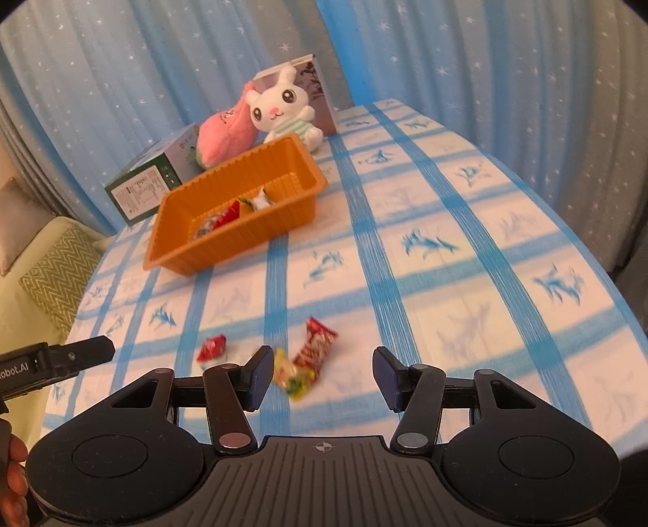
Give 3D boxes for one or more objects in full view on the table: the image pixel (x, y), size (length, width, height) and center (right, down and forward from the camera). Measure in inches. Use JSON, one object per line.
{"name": "yellow candy wrapper", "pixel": [296, 380], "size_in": [1.7, 1.1, 0.7], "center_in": [-1.2, 3.8, 9.9]}

